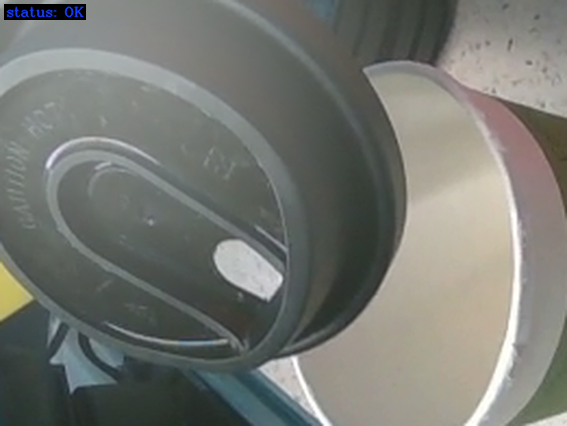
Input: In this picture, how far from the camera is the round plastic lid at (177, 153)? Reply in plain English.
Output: In this image, the depth of the round plastic lid at (177, 153) is roughly 14.9 centimeters.
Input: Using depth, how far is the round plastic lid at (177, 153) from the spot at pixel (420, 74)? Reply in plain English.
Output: The direct distance between the round plastic lid at (177, 153) and the spot at pixel (420, 74) works out to 5.5 centimeters.
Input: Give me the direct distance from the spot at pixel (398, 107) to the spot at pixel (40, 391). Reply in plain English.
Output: A straight line from the spot at pixel (398, 107) to the spot at pixel (40, 391) would be 33.8 centimeters long.
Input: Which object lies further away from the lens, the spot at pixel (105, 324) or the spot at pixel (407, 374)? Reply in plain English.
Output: Of the pair the spot at pixel (105, 324) and the spot at pixel (407, 374), the one farther out is the spot at pixel (407, 374).
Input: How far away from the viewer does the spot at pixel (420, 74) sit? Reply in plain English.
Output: The z-distance from the camera to the spot at pixel (420, 74) is 17.4 centimeters.
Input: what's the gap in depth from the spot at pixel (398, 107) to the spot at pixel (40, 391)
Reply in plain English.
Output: In this image, the spot at pixel (40, 391) is behind the spot at pixel (398, 107) by roughly 27.8 centimeters.
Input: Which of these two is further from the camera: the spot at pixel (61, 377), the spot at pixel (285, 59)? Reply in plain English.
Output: Of the spot at pixel (61, 377) and the spot at pixel (285, 59), the one with the larger depth is the spot at pixel (61, 377).
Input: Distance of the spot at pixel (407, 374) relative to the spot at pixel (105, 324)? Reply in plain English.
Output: The distance separating the spot at pixel (105, 324) and the spot at pixel (407, 374) is roughly 7.6 centimeters.
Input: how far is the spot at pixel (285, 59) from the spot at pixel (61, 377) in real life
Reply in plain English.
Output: The distance separating the spot at pixel (61, 377) and the spot at pixel (285, 59) is roughly 38.4 centimeters.
